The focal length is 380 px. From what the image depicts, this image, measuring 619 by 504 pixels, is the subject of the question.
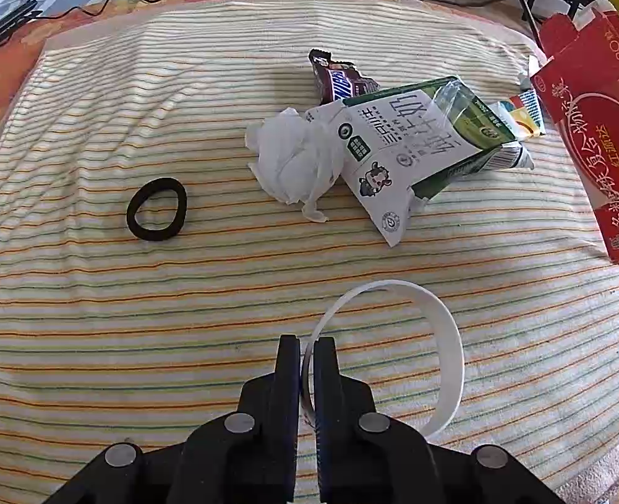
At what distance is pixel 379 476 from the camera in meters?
0.066

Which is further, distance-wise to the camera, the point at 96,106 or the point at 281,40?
the point at 281,40

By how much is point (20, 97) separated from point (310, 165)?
0.293 metres

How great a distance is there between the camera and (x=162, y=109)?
0.247m

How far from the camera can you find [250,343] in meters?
0.169

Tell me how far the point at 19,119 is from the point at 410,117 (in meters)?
0.314

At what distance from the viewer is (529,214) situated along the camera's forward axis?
23.1 cm

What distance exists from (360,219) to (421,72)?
188 mm

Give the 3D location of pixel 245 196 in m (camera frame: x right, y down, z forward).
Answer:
(-0.036, -0.031, 0.213)

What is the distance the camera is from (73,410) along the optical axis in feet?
0.462

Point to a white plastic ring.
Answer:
(448,348)

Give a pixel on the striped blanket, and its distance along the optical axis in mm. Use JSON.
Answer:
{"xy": [86, 306], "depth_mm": 167}

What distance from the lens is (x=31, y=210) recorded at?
19.4cm

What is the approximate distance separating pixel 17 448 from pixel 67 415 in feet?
0.117

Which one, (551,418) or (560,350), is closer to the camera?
(551,418)

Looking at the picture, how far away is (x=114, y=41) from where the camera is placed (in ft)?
0.989

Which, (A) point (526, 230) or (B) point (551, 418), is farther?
(A) point (526, 230)

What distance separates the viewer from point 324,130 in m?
0.196

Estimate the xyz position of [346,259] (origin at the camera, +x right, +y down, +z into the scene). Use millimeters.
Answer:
(19, 4, 196)
